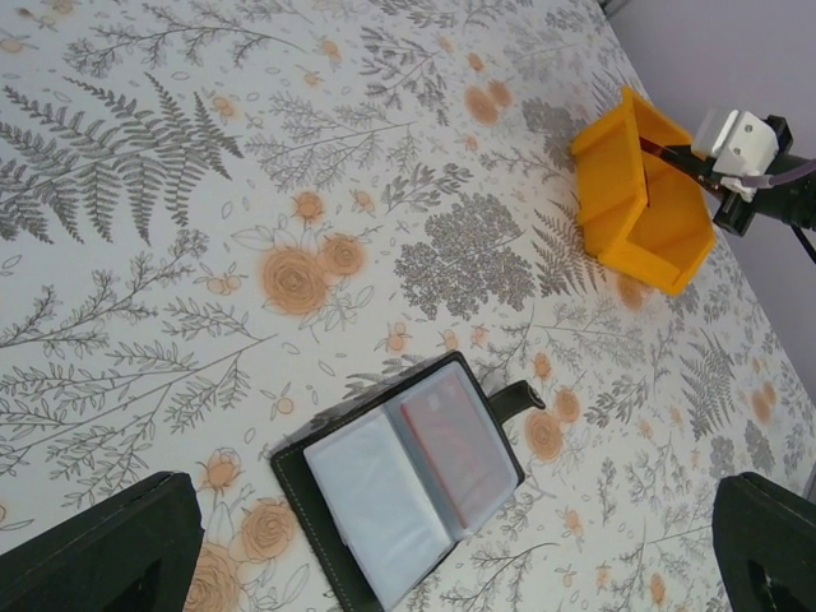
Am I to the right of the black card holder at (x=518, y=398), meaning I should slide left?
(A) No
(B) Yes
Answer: A
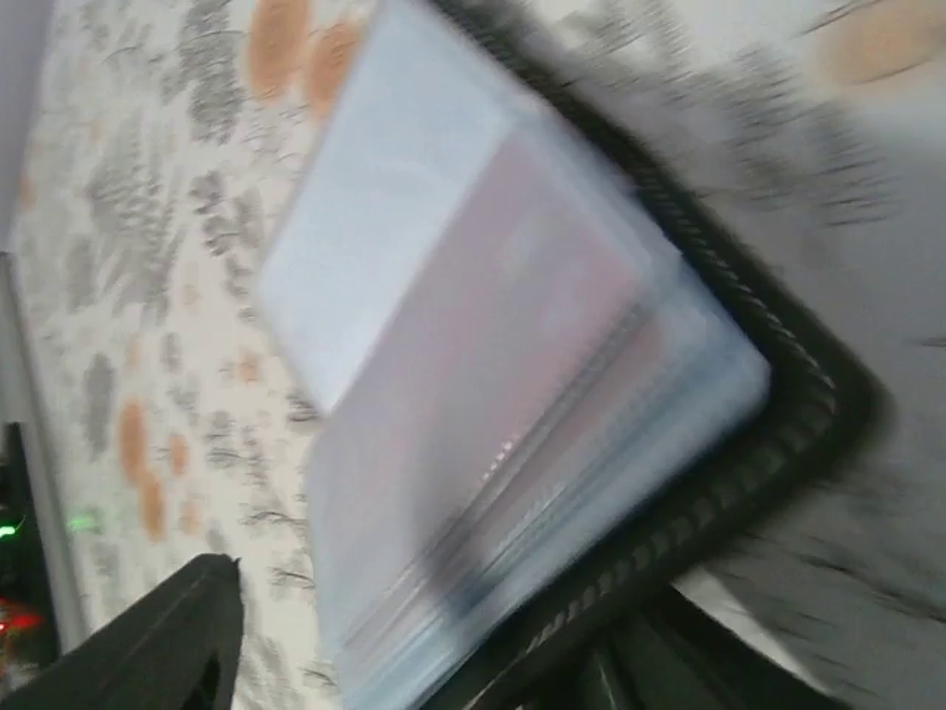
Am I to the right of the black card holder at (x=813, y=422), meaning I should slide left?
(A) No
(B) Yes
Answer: A
